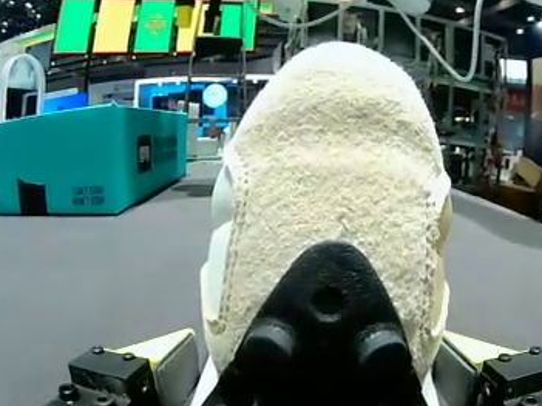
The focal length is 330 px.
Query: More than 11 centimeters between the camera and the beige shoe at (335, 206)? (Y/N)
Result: N.
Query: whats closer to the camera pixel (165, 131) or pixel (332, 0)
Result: Pixel (165, 131).
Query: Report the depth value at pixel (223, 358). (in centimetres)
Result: 7 centimeters.
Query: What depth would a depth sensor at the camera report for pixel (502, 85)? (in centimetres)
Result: 217 centimeters.
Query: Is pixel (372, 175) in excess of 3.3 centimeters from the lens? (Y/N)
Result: Y.
